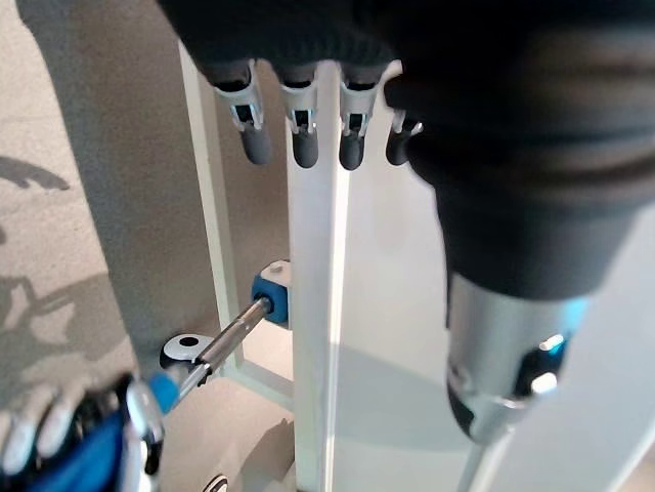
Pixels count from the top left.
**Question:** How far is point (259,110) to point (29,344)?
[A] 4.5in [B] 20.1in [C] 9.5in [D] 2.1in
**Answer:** B

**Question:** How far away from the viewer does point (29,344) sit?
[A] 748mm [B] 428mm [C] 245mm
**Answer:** B

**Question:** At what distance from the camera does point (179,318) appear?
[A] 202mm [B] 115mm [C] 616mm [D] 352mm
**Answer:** C

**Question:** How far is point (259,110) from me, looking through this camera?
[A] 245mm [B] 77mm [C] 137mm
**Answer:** C

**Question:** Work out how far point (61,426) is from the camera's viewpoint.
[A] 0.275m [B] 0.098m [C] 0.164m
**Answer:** C

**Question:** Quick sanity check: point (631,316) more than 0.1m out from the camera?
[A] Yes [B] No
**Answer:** A

